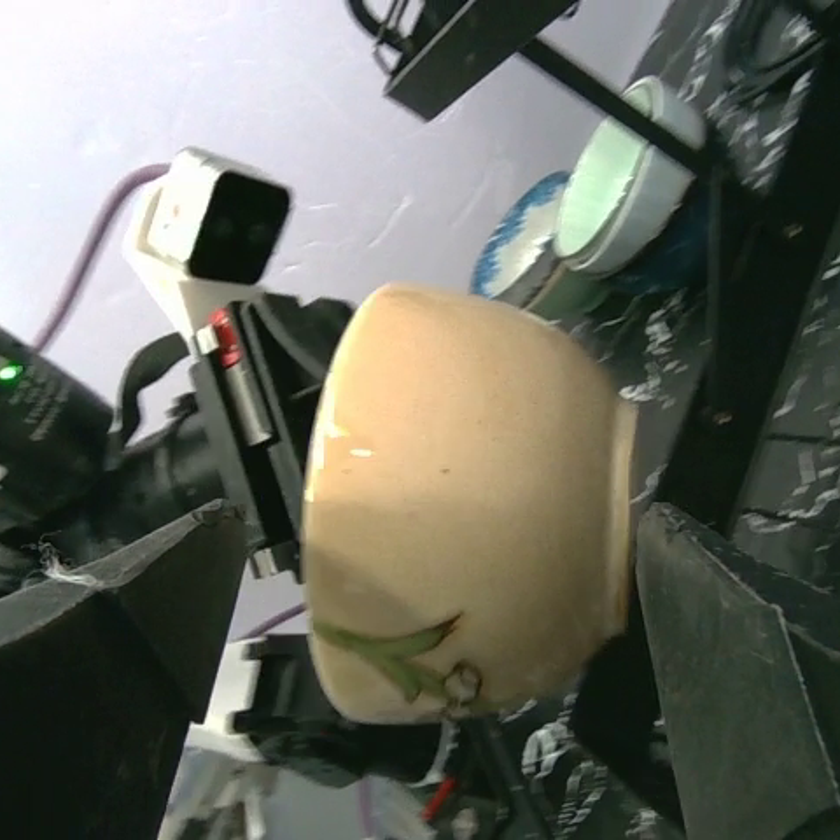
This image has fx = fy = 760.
Depth of the beige bowl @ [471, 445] from the viewer? I need it in m. Roughly is fine.
around 0.16m
